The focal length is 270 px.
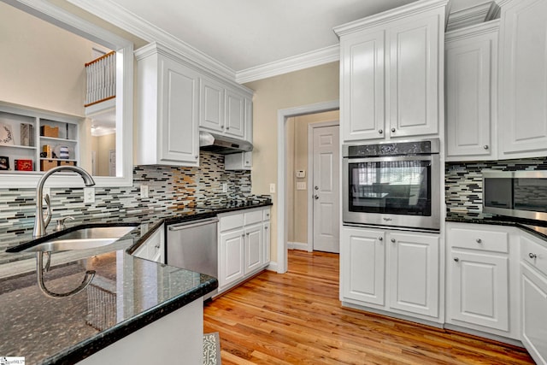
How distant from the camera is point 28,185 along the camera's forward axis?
1798 mm

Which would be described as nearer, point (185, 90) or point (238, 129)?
point (185, 90)

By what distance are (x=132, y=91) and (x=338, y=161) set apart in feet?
10.3

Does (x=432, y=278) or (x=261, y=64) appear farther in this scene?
(x=261, y=64)

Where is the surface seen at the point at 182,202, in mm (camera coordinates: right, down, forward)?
(-1025, 221, 3008)

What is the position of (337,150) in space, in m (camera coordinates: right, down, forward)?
(1.06, -0.54, 4.43)

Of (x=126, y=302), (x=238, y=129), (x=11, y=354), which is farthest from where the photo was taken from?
(x=238, y=129)

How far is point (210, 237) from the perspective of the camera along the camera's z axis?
251cm

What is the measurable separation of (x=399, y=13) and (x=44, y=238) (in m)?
2.86

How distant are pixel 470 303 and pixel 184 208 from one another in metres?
2.67

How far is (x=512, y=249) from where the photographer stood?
1885 mm

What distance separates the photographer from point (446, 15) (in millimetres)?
2242

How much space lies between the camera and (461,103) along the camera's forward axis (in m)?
2.30

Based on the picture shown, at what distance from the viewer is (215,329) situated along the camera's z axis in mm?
2121

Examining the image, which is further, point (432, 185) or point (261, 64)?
point (261, 64)

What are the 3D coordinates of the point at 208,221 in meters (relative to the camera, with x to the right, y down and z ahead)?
(-0.61, 0.36, 2.48)

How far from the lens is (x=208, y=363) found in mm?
1345

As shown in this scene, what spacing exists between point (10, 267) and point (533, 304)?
258 centimetres

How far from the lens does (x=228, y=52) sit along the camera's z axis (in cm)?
309

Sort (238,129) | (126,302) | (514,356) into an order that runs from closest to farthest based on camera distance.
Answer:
(126,302)
(514,356)
(238,129)

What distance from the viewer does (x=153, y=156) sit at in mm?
2408

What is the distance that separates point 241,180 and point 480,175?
271cm

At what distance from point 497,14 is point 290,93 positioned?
204 centimetres
